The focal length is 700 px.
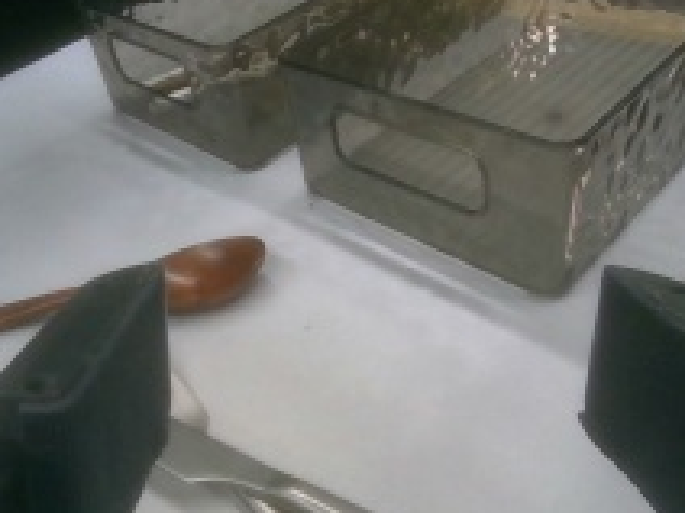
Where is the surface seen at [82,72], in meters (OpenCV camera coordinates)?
(-0.200, -0.141, 0.531)

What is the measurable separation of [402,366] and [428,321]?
0.026 m

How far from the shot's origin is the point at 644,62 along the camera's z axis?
0.434 m

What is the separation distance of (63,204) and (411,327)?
0.225 metres

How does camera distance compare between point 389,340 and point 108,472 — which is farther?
point 389,340

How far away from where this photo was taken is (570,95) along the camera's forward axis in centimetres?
41.5

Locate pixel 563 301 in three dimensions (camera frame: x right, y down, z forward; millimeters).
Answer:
(91, 19, 295)

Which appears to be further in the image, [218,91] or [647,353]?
[218,91]

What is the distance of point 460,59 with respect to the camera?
17.22 inches

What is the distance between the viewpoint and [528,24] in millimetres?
480

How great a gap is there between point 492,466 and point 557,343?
0.062m

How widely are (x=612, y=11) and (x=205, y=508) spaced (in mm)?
403

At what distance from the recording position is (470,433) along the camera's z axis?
9.94 inches

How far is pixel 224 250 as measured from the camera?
1.031 feet

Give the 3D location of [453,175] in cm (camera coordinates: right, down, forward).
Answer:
(5.7, -4.2, 36.7)

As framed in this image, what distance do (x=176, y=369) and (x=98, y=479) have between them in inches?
9.03

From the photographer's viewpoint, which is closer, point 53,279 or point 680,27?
point 53,279

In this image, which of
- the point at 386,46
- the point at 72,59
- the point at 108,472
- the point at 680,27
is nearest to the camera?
the point at 108,472

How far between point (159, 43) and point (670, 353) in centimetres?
35.5

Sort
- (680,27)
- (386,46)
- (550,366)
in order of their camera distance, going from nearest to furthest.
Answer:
(550,366) < (386,46) < (680,27)

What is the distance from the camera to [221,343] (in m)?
0.301

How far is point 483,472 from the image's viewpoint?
0.240m

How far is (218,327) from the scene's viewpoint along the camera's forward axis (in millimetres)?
309
